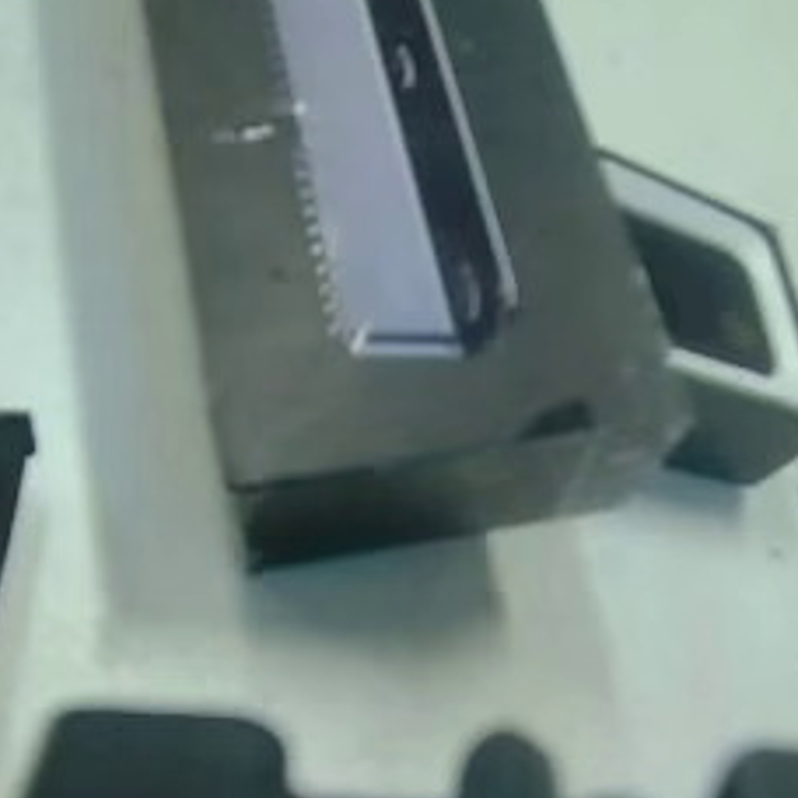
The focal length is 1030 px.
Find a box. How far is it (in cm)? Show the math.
Location: (729, 327)
Endpoints: (693, 195), (762, 477)
Apparent size = √((762 - 693)² + (477 - 195)²) = 290 px
Real size ≈ 5.3 cm
Distance = focal length · real size / apparent size = 1030 · 5.3 / 290 = 18.8 cm
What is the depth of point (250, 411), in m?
0.115
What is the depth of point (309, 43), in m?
0.137
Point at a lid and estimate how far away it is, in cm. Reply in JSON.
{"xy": [365, 155], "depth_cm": 13.2}
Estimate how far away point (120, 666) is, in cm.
11.8
